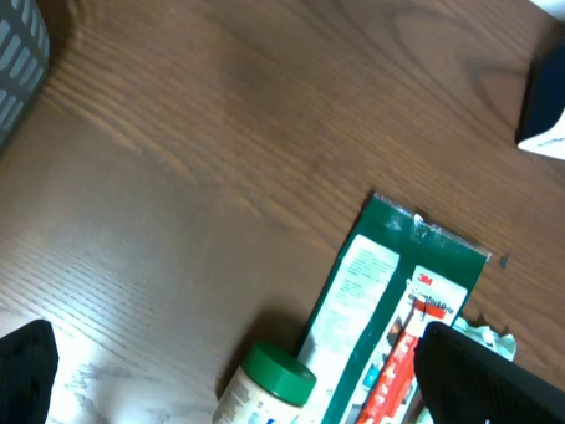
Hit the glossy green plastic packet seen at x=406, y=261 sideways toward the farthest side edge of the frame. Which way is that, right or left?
left

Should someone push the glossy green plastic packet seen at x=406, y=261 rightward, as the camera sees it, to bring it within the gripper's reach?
no

